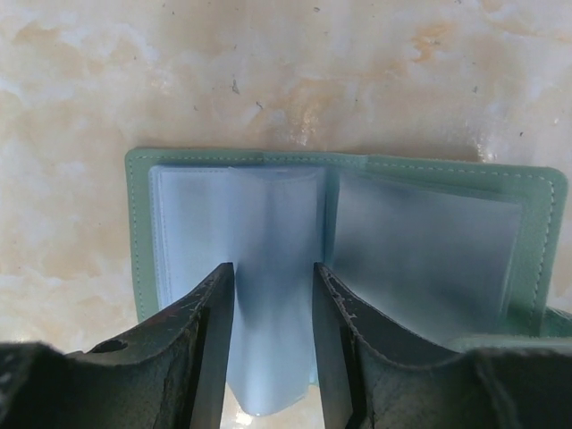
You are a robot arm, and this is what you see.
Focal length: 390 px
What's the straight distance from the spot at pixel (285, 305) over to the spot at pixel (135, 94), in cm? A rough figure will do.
Approx. 10 centimeters.

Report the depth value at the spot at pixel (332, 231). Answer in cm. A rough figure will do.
Approx. 15 centimeters.

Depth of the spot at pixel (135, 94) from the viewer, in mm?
Approx. 156 millimeters.

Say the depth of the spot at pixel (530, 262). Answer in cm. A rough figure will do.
Approx. 11 centimeters.

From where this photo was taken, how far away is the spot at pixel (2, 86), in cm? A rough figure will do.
Approx. 16 centimeters.

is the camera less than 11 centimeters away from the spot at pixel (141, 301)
Nope.

